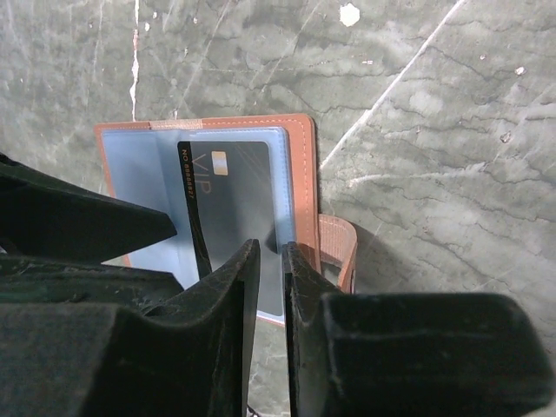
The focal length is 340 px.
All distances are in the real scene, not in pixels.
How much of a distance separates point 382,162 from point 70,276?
0.124 metres

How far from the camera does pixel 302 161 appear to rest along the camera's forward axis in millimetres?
137

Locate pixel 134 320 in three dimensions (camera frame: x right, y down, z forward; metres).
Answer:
(-0.017, 0.013, 0.038)

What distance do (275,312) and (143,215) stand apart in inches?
3.32

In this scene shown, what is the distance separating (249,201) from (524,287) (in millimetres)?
107

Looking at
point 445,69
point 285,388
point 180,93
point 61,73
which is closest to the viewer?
point 445,69

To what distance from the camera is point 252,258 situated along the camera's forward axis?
13.0cm

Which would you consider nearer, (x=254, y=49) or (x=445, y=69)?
(x=445, y=69)

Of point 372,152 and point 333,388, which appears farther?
point 372,152

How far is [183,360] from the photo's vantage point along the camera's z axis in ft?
0.166

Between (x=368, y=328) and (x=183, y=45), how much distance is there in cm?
16.7

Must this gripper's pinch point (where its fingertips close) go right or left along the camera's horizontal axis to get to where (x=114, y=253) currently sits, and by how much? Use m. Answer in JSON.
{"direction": "left", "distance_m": 0.087}

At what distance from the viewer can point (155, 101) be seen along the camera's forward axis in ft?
0.607

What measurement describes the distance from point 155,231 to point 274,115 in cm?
9.2

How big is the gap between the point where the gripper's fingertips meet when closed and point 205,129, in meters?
0.064

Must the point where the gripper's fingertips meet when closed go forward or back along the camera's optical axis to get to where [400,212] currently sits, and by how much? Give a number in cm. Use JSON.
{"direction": "back", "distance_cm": 2.5}

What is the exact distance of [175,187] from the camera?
7.10 inches

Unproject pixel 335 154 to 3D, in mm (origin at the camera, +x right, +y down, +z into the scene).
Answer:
(20, -20, 133)

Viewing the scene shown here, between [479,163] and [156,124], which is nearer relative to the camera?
[479,163]

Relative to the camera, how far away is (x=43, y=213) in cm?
15.8

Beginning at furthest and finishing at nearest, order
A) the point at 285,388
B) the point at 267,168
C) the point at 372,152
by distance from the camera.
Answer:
the point at 285,388, the point at 267,168, the point at 372,152

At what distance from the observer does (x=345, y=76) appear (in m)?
0.122

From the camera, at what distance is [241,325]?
0.092 m

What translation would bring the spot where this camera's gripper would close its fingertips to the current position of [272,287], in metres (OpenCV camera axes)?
(-0.003, 0.022, 0.016)

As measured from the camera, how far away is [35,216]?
157 mm

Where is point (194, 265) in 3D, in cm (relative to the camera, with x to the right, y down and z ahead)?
(-5.1, 3.3, 19.2)

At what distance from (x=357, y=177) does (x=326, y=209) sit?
0.065ft
